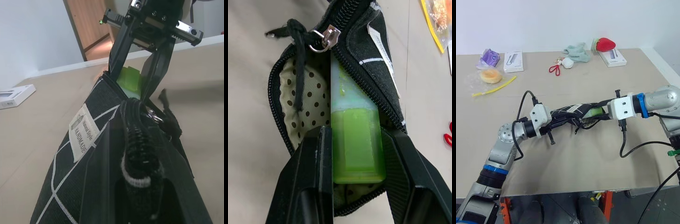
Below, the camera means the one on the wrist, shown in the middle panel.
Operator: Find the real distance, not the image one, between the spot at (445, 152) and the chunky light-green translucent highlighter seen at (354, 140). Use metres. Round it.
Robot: roughly 0.36 metres
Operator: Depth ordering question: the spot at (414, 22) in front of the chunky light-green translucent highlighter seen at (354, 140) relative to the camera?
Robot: no
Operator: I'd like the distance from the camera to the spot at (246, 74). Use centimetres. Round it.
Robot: The depth is 15 centimetres.
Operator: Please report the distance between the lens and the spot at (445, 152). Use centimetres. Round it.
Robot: 37 centimetres or so.
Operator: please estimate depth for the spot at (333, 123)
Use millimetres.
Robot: 92 millimetres or so.
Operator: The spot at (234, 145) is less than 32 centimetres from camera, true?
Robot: yes
